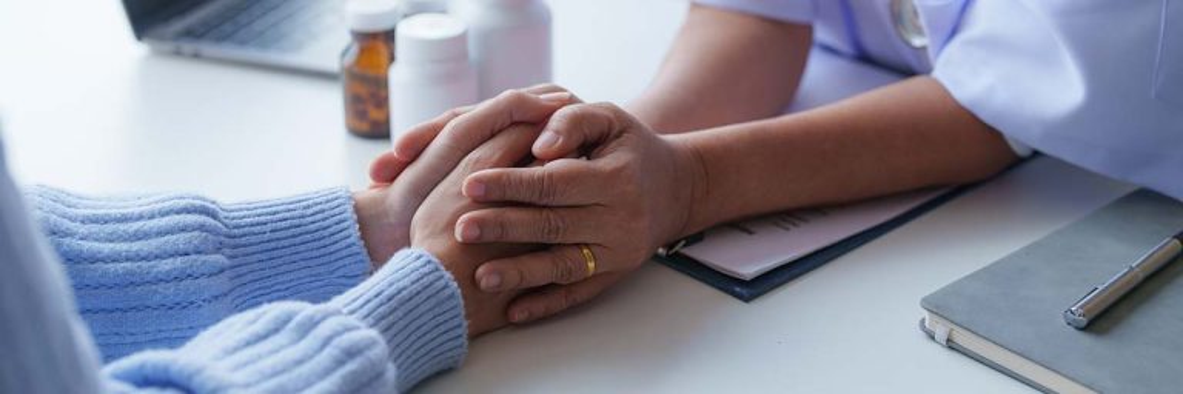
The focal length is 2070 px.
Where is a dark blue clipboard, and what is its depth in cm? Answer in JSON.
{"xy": [795, 265], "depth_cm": 148.8}
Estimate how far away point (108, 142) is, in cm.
169.0
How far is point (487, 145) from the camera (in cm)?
147.4
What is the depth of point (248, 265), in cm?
141.0
